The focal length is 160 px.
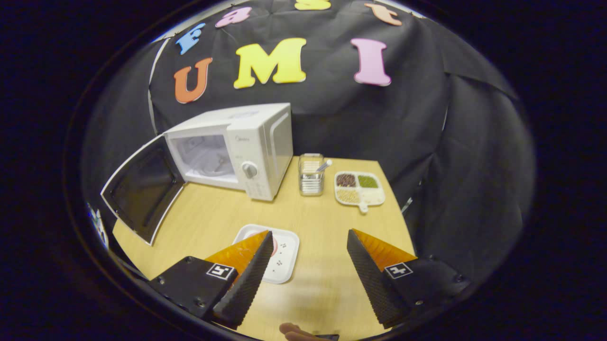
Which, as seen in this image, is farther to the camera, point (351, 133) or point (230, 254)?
point (351, 133)

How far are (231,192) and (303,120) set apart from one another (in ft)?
1.565

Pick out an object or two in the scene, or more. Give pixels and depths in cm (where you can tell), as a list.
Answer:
- microwave (236, 147): 33.3 cm
- glass holder (312, 174)
- white square plate (285, 255): 30.1 cm

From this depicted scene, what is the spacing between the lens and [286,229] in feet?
1.219

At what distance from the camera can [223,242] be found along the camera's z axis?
12.55 inches

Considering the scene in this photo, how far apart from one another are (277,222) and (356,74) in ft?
2.345

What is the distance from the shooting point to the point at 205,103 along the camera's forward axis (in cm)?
60.6

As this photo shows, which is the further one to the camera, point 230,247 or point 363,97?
point 363,97

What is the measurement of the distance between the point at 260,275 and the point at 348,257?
0.907 ft

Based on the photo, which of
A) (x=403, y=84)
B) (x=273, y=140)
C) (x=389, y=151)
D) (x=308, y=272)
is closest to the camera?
(x=308, y=272)

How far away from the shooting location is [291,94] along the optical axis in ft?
1.977

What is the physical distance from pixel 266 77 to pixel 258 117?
1.275 feet

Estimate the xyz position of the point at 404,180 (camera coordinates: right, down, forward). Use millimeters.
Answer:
(605, 47, 792)

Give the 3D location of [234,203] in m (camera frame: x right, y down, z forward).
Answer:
(-0.227, 0.109, 0.444)

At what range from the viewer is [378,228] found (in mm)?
361

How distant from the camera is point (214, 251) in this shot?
291 millimetres

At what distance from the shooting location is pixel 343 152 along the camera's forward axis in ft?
2.471

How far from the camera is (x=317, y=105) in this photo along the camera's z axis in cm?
62.2
